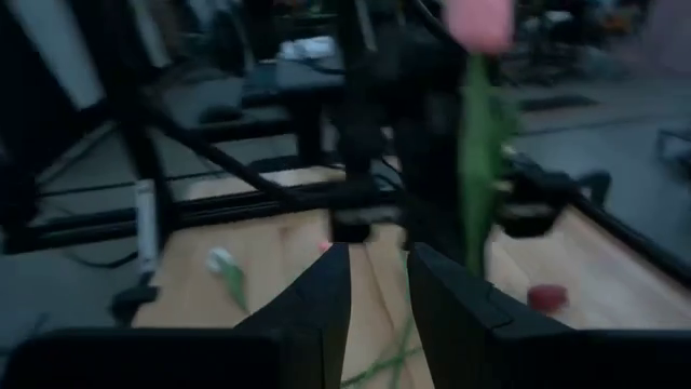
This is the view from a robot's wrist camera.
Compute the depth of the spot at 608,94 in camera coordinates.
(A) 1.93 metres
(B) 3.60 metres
B
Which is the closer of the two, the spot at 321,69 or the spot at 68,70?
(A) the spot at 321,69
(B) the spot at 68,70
A
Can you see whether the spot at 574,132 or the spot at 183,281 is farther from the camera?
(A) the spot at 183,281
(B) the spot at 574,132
B
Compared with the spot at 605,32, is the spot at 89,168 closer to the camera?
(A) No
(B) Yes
B
